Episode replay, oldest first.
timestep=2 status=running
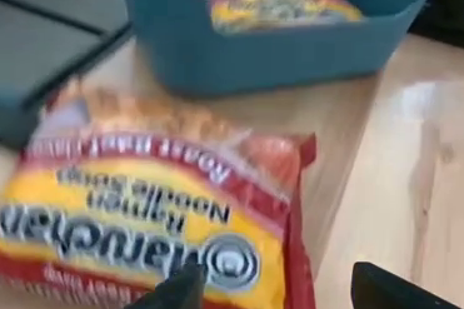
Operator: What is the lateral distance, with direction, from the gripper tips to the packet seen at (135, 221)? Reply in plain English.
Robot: The lateral shift required before the jaws line up with the packet seen at (135, 221) is 48 millimetres to the left.
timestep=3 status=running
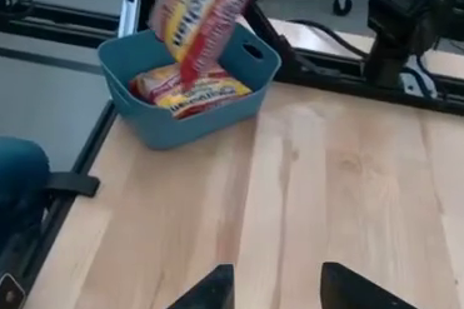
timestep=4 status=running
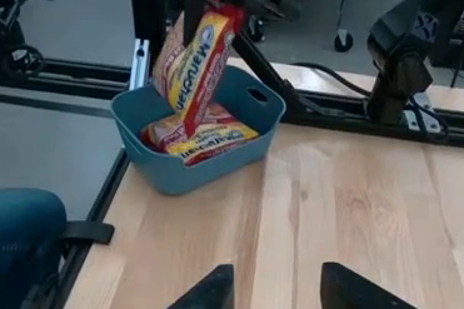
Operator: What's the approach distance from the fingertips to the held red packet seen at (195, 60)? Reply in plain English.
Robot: Moving straight along its axis, the tool tip reaches the level of the held red packet seen at (195, 60) after 384 millimetres.
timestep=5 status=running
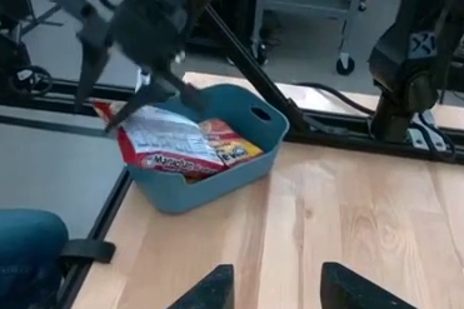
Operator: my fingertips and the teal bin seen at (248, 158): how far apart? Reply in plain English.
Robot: Straight-line range from the fingertips to the teal bin seen at (248, 158): 413 millimetres.
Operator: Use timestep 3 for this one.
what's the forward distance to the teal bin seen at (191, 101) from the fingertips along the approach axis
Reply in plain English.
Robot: For the fingertips to be even with the teal bin seen at (191, 101), the arm must advance 399 millimetres.
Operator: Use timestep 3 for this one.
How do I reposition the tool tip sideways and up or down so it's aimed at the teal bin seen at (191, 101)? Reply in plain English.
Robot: The planar move that aligns the end effector with the teal bin seen at (191, 101) is 65 millimetres to the left and 8 millimetres up.
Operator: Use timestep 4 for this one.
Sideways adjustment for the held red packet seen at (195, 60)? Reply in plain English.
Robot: For the fingers to line up with the held red packet seen at (195, 60), the hand should shift 58 millimetres to the left.
